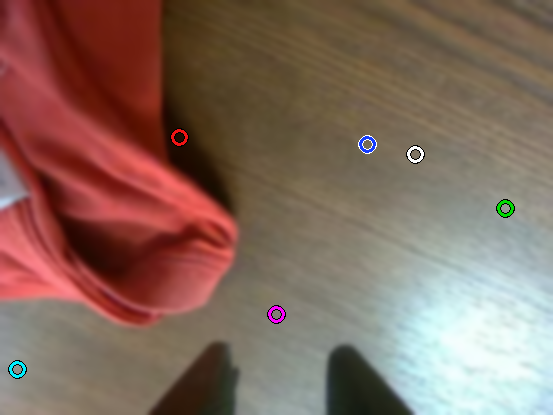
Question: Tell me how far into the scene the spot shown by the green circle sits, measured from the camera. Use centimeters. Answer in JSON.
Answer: {"result_cm": 16.8}

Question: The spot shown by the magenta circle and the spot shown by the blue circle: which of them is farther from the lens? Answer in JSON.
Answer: {"result": "spot shown by the magenta circle"}

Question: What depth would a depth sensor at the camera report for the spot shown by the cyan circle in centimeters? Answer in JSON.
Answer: {"result_cm": 22.9}

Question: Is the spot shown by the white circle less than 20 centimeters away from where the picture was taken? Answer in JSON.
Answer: {"result": true}

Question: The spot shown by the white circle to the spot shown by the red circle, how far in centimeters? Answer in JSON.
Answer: {"result_cm": 8.8}

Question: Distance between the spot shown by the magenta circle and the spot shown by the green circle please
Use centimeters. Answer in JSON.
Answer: {"result_cm": 10.1}

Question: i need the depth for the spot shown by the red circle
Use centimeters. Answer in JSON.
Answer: {"result_cm": 17.4}

